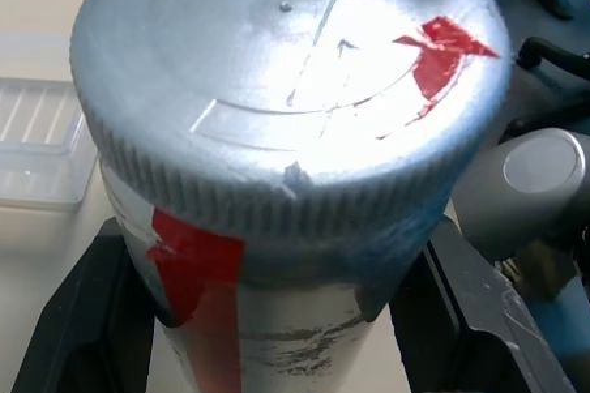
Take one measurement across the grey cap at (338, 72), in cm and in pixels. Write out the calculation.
True size ≈ 6.0 cm
Opposite edges: (73, 72), (508, 72)
Size in pixels = 508 − 73 = 435 px
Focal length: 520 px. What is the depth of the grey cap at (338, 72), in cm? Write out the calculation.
Distance = focal length × true size / size in pixels = 520 × 6.0 / 435 = 7.2 cm
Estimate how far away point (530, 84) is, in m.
1.35
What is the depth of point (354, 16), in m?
0.08
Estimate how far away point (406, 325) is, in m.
0.11
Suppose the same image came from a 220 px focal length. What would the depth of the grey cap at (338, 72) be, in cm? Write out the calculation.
Distance = focal length × true size / size in pixels = 220 × 6.0 / 435 = 3.0 cm
